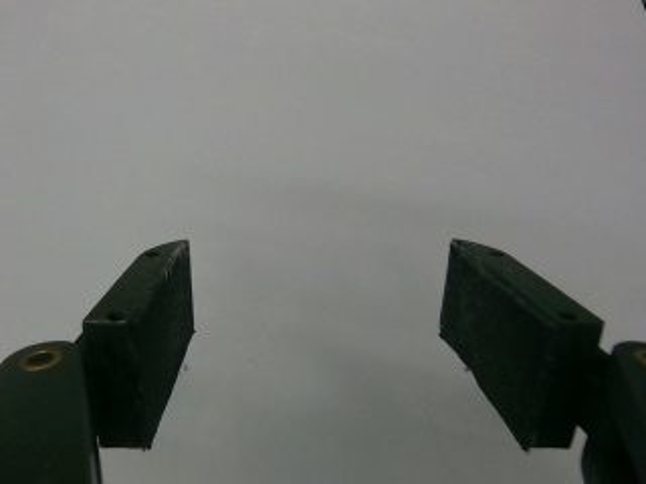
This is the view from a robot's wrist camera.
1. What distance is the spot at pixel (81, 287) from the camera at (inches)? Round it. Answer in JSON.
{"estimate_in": 6}
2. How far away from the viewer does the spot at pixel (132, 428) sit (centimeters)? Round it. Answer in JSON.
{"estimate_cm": 7}
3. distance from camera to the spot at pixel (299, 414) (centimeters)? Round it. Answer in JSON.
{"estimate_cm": 12}
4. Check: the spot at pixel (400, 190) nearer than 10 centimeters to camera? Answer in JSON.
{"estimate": false}
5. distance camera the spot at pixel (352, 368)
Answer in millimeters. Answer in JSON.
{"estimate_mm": 132}
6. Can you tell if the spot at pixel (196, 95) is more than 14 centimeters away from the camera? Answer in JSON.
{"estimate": true}
